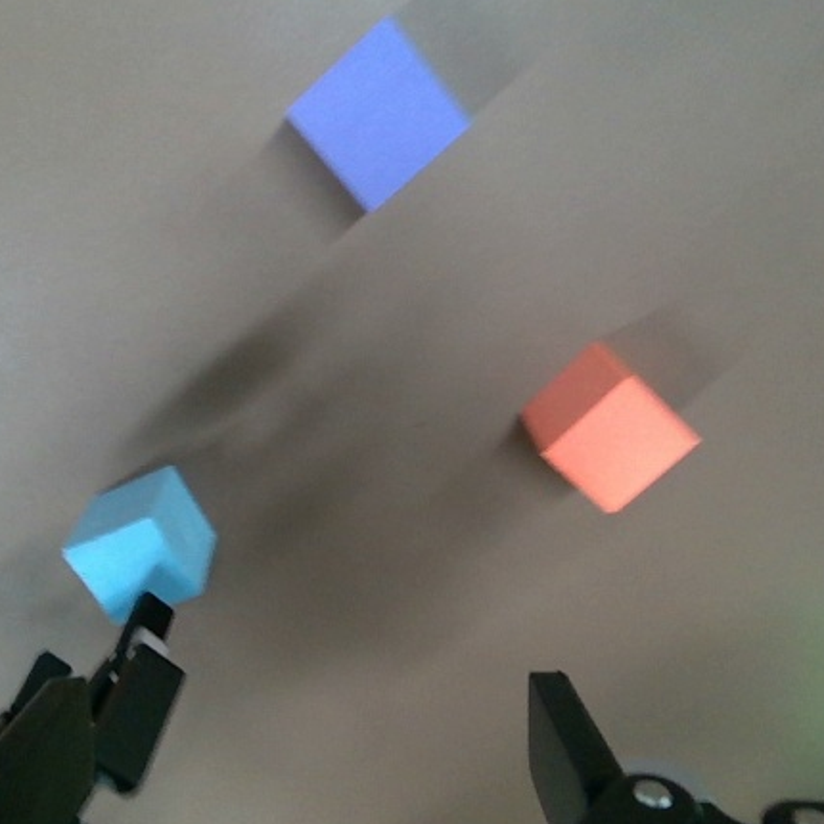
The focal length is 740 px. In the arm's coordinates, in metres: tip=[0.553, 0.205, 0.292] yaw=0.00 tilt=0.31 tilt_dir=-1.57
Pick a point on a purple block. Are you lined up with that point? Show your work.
Purple block: at (376, 112)
Going straight down, the gripper lands at: (333, 309)
Error right in the picture ≈ 0.022 m
Error up in the picture ≈ 0.108 m
Picture right, in the arm's axes = (cos(yaw), sin(yaw)) = (cos(0.00), sin(0.00)) = (1.000, 0.000)
Picture up, in the arm's axes = (-sin(yaw), cos(yaw)) = (0.000, 1.000)
Move = error right × picture right + error up × picture up = 0.022 × (1.000, 0.000) + 0.108 × (0.000, 1.000) = (0.022, 0.108) m
Goal = tip + move = (0.553, 0.205) + (0.022, 0.108) = (0.575, 0.313) m
Length of the move = √(0.022² + 0.108²) = 0.110 m
Lined up (within 0.02 m)? 0.110 ≥ 0.02, so no
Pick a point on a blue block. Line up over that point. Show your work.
Blue block: at (142, 543)
Going straight down, the gripper lands at: (333, 309)
Error right in the picture ≈ -0.104 m
Error up in the picture ≈ -0.106 m
Picture right, in the arm's axes = (cos(yaw), sin(yaw)) = (cos(0.00), sin(0.00)) = (1.000, 0.000)
Picture up, in the arm's axes = (-sin(yaw), cos(yaw)) = (0.000, 1.000)
Move = error right × picture right + error up × picture up = -0.104 × (1.000, 0.000) + (-0.106) × (0.000, 1.000) = (-0.104, -0.106) m
Goal = tip + move = (0.553, 0.205) + (-0.104, -0.106) = (0.449, 0.099) m
Length of the move = √((-0.104)² + (-0.106)²) = 0.148 m
Lined up before moving (within 0.02 m)? 0.148 ≥ 0.02, so no
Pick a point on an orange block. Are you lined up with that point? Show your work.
Orange block: at (612, 428)
Going straight down, the gripper lands at: (333, 309)
Error right in the picture ≈ 0.151 m
Error up in the picture ≈ -0.052 m
Picture right, in the arm's axes = (cos(yaw), sin(yaw)) = (cos(0.00), sin(0.00)) = (1.000, 0.000)
Picture up, in the arm's axes = (-sin(yaw), cos(yaw)) = (0.000, 1.000)
Move = error right × picture right + error up × picture up = 0.151 × (1.000, 0.000) + (-0.052) × (0.000, 1.000) = (0.151, -0.052) m
Goal = tip + move = (0.553, 0.205) + (0.151, -0.052) = (0.704, 0.153) m
Length of the move = √(0.151² + (-0.052)²) = 0.160 m
Lined up (within 0.02 m)? 0.160 ≥ 0.02, so no
